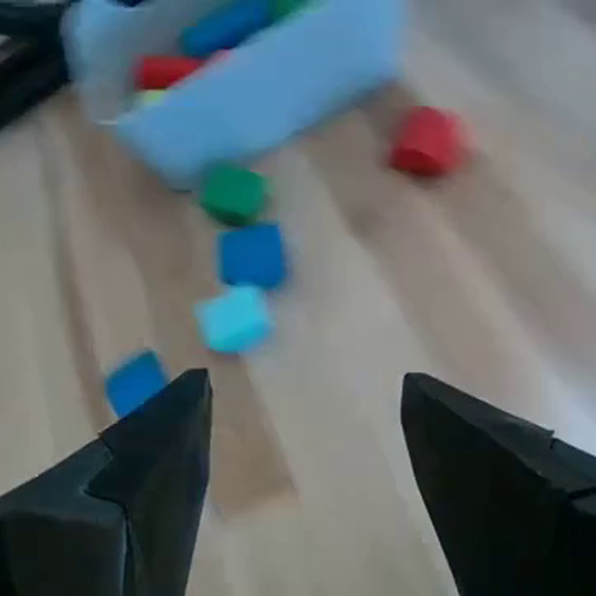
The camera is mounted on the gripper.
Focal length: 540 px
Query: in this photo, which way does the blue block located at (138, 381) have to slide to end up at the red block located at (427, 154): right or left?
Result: right
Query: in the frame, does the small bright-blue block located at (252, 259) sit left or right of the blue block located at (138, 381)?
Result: right
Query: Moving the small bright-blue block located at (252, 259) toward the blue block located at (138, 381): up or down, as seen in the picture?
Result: down
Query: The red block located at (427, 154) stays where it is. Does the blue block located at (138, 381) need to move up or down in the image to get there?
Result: up
